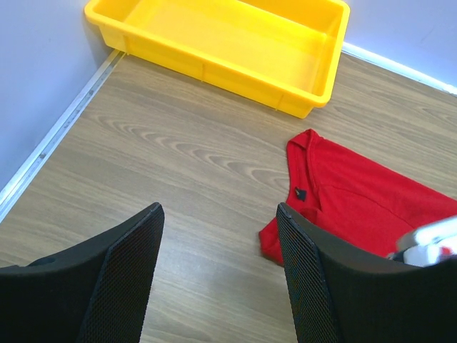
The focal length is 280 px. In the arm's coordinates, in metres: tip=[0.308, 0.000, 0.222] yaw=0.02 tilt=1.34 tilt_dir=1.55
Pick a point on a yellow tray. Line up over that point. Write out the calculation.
Yellow tray: pixel (270, 51)
Where the gripper would land: (197, 266)
Error right in the image ≈ 0.109 m
Error up in the image ≈ 0.371 m
Image right, in the arm's axes = (cos(yaw), sin(yaw)) = (cos(0.02), sin(0.02)) = (1.000, 0.020)
Image up, in the arm's axes = (-sin(yaw), cos(yaw)) = (-0.020, 1.000)
Move = error right · image right + error up · image up = 0.109 · (1.000, 0.020) + 0.371 · (-0.020, 1.000) = (0.102, 0.373) m
New position = tip + move = (0.308, 0.000) + (0.102, 0.373) = (0.410, 0.373) m
Distance to move = √(0.102² + 0.373²) = 0.387 m
Lined up before the move (within 0.02 m)? 0.387 ≥ 0.02, so no
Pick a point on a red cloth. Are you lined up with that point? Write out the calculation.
Red cloth: pixel (359, 200)
Where the gripper would land: (197, 266)
Error right in the image ≈ 0.222 m
Error up in the image ≈ 0.093 m
Image right, in the arm's axes = (cos(yaw), sin(yaw)) = (cos(0.02), sin(0.02)) = (1.000, 0.020)
Image up, in the arm's axes = (-sin(yaw), cos(yaw)) = (-0.020, 1.000)
Move = error right · image right + error up · image up = 0.222 · (1.000, 0.020) + 0.093 · (-0.020, 1.000) = (0.220, 0.097) m
New position = tip + move = (0.308, 0.000) + (0.220, 0.097) = (0.528, 0.097) m
Distance to move = √(0.220² + 0.097²) = 0.240 m
Lined up (within 0.02 m)? 0.240 ≥ 0.02, so no
